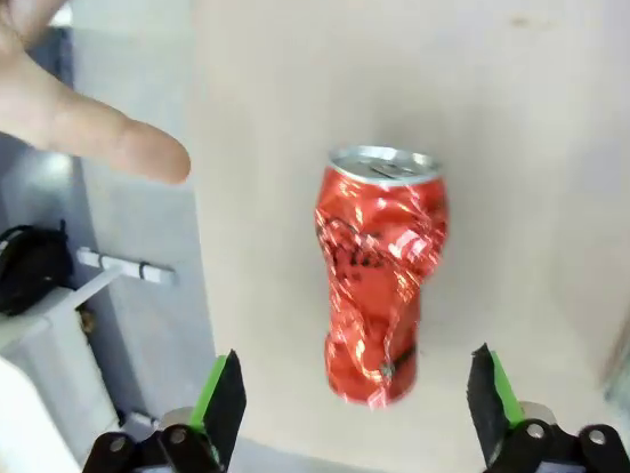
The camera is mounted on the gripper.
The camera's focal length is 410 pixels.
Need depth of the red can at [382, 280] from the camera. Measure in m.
~0.17 m
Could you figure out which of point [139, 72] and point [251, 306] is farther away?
point [139, 72]
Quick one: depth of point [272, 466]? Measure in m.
~1.90 m
